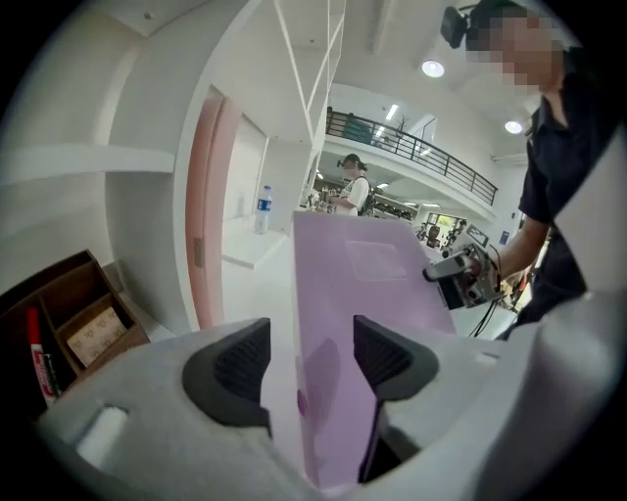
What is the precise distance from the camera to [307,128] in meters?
0.482

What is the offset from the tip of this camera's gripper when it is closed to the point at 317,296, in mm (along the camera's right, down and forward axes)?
(-4, -2, 41)

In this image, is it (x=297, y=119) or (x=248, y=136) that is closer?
(x=297, y=119)

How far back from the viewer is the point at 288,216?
79.4cm

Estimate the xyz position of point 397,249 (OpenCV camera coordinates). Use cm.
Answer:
(13.6, 0.2, 22.3)

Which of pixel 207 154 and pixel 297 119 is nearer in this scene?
pixel 207 154

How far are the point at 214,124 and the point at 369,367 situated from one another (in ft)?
0.746

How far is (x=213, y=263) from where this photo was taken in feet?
0.551

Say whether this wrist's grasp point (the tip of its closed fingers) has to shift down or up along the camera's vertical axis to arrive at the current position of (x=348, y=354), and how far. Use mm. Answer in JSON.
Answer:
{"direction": "down", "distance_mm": 52}

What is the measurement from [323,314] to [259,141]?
813 millimetres

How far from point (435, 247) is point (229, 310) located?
3.795 m

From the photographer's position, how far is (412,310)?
168 millimetres

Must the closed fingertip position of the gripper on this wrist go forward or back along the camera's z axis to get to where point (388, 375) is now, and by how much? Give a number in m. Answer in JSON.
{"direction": "back", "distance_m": 0.056}

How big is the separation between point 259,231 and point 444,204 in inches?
239.65

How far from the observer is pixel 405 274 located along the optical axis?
0.199 meters

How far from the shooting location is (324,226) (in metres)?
0.211

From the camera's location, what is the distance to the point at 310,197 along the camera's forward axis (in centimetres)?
205.5

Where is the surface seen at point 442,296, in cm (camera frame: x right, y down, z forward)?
(20.8, 8.0, 19.0)

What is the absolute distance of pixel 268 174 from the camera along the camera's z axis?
0.729 m

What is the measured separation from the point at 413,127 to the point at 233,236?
238.61 inches

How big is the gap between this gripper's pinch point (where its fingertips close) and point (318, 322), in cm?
3.3

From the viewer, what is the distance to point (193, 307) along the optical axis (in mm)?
148

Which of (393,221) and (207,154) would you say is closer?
(207,154)

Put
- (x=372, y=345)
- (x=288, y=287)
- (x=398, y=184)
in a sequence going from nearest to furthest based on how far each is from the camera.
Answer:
(x=372, y=345)
(x=288, y=287)
(x=398, y=184)

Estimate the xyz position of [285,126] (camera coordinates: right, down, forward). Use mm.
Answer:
(-115, -492, 497)

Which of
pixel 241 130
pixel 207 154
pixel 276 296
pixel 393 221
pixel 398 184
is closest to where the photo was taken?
pixel 207 154

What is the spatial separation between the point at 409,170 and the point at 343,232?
4.963 metres
